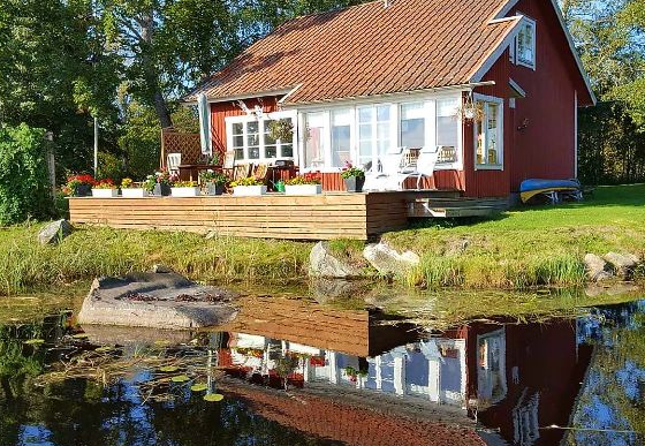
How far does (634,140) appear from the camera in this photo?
24914mm

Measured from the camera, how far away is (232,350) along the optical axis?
7418mm

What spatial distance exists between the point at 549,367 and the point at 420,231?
20.7 feet

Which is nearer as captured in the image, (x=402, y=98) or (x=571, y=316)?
(x=571, y=316)

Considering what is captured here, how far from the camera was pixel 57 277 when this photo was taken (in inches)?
489

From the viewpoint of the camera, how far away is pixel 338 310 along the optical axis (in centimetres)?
943

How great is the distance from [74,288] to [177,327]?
160 inches

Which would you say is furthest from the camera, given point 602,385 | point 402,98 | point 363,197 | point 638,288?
point 402,98

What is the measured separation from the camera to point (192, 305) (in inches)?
356

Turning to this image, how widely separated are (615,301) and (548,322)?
65.8 inches

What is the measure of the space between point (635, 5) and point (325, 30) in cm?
1008

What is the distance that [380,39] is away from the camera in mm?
17701

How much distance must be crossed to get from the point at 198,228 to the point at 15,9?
9904mm

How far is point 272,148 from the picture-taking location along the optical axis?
18.3 m

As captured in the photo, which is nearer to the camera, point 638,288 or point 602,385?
point 602,385

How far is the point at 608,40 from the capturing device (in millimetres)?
26566

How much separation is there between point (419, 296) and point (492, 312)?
1.52 m

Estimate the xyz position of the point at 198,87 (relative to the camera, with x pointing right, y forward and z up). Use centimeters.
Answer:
(-357, 2009, 392)

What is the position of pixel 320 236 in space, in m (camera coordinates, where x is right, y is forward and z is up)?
(-0.03, 13.07, -0.26)

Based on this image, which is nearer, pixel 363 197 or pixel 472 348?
pixel 472 348

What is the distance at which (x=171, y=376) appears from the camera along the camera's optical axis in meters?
6.51

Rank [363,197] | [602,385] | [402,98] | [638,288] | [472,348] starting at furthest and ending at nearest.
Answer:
[402,98], [363,197], [638,288], [472,348], [602,385]

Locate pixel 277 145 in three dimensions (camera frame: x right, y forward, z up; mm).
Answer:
(-1185, 18175, 2009)
